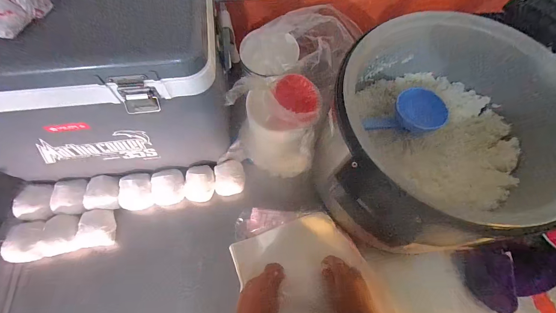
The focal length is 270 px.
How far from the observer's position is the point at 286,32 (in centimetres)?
59.1

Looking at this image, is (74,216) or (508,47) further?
(74,216)

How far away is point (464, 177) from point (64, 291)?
84.3 cm

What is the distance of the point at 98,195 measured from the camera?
59.3 cm

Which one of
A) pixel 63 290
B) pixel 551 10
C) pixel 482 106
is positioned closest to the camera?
pixel 551 10

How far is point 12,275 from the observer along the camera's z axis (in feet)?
1.85

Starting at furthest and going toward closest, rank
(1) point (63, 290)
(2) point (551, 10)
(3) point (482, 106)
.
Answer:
1. (1) point (63, 290)
2. (3) point (482, 106)
3. (2) point (551, 10)

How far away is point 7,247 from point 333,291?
64.9cm

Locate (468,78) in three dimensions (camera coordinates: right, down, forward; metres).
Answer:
(0.377, -0.154, 0.538)

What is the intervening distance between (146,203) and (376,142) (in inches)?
20.99

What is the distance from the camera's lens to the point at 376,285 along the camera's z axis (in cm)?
54.5

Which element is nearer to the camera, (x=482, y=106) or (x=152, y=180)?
(x=482, y=106)

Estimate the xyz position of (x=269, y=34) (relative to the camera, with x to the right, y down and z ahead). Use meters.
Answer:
(-0.018, -0.264, 0.589)

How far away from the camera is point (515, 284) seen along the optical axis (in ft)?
1.79

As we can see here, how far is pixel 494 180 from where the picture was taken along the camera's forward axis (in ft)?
1.58

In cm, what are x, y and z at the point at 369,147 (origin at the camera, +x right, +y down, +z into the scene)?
(18.5, -1.7, 55.1)

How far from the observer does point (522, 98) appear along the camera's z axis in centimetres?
46.1

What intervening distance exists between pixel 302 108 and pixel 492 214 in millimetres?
364

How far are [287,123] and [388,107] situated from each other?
0.795ft

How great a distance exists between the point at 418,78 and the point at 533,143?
222 millimetres

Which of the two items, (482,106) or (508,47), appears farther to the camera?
(482,106)

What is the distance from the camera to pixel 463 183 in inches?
19.38

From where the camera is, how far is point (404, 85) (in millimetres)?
569
